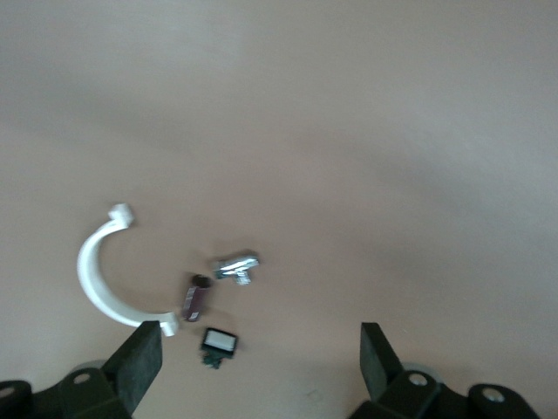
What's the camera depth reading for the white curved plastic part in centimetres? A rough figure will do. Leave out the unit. 46
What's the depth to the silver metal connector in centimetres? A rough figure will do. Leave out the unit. 45
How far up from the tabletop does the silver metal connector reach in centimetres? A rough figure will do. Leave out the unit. 2
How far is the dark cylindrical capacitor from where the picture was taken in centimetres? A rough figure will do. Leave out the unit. 46
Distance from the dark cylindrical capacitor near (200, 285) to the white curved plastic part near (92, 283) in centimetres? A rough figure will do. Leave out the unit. 15
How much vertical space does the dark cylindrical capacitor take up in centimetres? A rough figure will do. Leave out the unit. 3
